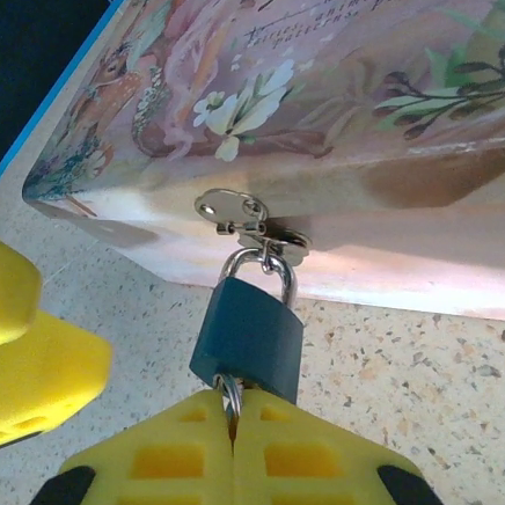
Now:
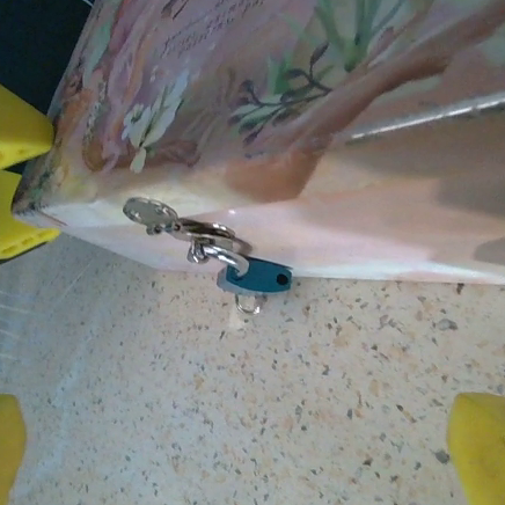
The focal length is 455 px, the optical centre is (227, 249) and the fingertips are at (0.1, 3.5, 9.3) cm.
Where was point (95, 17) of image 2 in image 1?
[141, 5]
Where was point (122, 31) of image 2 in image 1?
[182, 20]
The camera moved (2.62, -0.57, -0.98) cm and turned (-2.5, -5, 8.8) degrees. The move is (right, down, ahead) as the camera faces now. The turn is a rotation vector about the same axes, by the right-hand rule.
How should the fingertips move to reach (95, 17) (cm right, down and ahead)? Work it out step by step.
Same point in image 1: (141, 5)
Lens distortion: small
With the camera's turn undone = (141, 5) rotated by (2.5, 5, -8.8) degrees = (142, -4)
Parallax in x = 142 - 95 = 47 px
Pixels from centre = 142 - 227 = -85 px
Depth = (focal length * move right - pixels from centre * move ahead) / parallax = (455 * 2.62 - (-85) * (-0.98)) / 47 = (1192.1 - 83.3) / 47 = 1108.8 / 47 = 23.6 cm
Right of the camera = (x - centre x) * depth / focal length = (95 - 227) * 23.6 / 455 = -6.8 cm
Down from the camera = (y - centre y) * depth / focal length = (17 - 249) * 23.6 / 455 = -12.0 cm
Offset = (right, down, depth) - fingertips = (-6.8, -12.0, 23.6) - (0.1, 3.5, 9.3) = (-6.9, -15.5, 14.3) cm
Between the fingers? no
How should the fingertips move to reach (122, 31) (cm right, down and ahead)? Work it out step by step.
Same point in image 1: (182, 20)
Lens distortion: small
With the camera's turn undone = (182, 20) rotated by (2.5, 5, -8.8) degrees = (185, 3)
Parallax in x = 185 - 122 = 63 px
Pixels from centre = 185 - 227 = -42 px
Depth = (focal length * move right - pixels from centre * move ahead) / parallax = (455 * 2.62 - (-42) * (-0.98)) / 63 = (1192.1 - 41.16) / 63 = 1150.94 / 63 = 18.3 cm
Right of the camera = (x - centre x) * depth / focal length = (122 - 227) * 18.3 / 455 = -4.2 cm
Down from the camera = (y - centre y) * depth / focal length = (31 - 249) * 18.3 / 455 = -8.8 cm
Offset = (right, down, depth) - fingertips = (-4.2, -8.8, 18.3) - (0.1, 3.5, 9.3) = (-4.3, -12.3, 9.0) cm
Between the fingers? no
